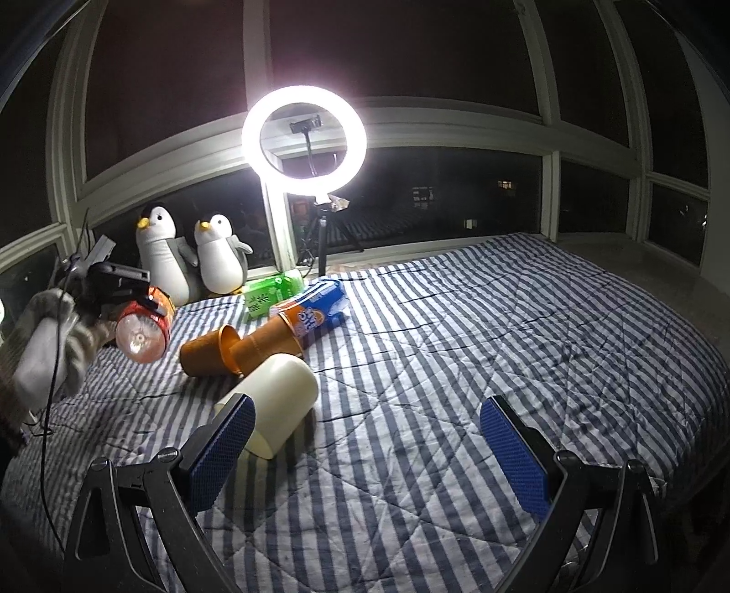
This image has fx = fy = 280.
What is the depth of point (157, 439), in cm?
26.7
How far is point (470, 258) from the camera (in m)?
0.649
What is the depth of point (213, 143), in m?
0.540
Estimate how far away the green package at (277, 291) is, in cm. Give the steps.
Actual size ≈ 12.4 cm
Endpoints: (244, 303), (304, 283)
Size in the image = √((304 - 244)² + (303 - 283)²) = 63 px
Depth = focal length · actual size / size in the image = 280 · 12.4 / 63 = 55.1 cm
